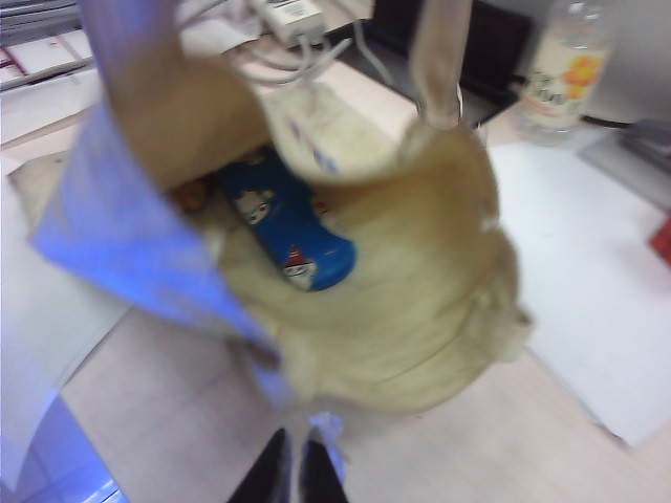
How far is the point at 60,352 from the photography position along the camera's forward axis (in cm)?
33.1

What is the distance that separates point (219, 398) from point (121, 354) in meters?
0.079

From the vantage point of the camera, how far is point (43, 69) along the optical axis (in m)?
0.508

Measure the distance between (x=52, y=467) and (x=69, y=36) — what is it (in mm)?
482

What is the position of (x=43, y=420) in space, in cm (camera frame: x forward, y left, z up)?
(30.2, 18.8, -10.8)

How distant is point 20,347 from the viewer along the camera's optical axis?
332mm

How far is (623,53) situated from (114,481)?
60.4 cm

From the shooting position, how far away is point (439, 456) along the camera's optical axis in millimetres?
299

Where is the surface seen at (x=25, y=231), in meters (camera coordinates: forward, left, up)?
(0.396, 0.261, 0.016)

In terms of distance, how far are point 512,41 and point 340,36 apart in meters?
0.230

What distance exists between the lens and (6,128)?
0.471 meters

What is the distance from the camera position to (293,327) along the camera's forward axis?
335mm

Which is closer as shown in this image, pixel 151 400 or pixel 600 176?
pixel 151 400

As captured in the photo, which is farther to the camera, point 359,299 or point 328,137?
point 328,137

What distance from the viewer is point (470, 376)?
12.10 inches

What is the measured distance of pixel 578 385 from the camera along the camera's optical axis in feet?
1.102

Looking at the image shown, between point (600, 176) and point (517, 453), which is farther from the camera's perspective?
point (600, 176)
